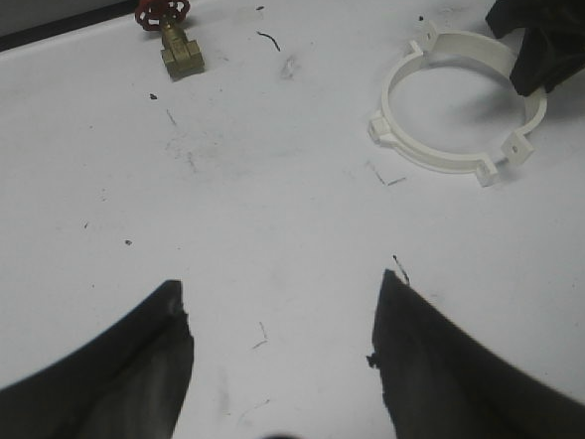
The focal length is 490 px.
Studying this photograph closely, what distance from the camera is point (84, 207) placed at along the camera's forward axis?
1.283ft

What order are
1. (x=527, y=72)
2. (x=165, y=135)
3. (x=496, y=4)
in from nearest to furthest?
(x=496, y=4) < (x=527, y=72) < (x=165, y=135)

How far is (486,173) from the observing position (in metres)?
0.384

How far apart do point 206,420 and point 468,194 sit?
0.845ft

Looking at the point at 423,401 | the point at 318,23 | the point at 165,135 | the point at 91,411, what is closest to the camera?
the point at 91,411

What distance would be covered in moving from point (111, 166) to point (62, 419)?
1.219ft

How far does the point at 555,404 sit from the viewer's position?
0.070 metres

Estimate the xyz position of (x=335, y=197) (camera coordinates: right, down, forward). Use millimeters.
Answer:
(34, -18, 392)

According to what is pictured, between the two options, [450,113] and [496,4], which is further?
[450,113]

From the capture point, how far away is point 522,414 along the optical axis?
6.7cm

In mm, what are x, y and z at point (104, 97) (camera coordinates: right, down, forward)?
(-171, -111, 440)

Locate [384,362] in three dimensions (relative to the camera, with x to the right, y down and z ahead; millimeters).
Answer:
(21, 33, 114)

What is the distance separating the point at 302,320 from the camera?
350mm

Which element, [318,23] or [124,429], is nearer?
[124,429]

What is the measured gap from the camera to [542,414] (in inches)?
2.63

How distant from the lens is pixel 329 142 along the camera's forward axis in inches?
16.35

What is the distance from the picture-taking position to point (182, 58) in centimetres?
43.2

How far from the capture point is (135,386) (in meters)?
0.084

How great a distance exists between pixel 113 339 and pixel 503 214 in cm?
35.5

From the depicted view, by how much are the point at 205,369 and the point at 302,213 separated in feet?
0.449

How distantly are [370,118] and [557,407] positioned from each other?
359mm

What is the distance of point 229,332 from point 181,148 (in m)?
0.164

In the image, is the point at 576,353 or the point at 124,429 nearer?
the point at 124,429
